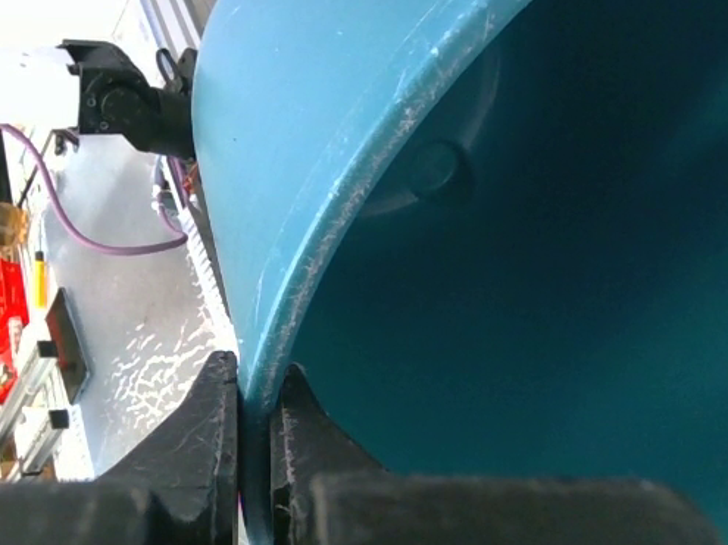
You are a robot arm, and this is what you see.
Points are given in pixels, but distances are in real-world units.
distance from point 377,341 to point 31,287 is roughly 939 mm
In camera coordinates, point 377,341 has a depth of 229 mm.
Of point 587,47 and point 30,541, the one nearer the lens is point 30,541.
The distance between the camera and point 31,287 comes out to 987 mm.
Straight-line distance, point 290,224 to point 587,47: 179 mm.
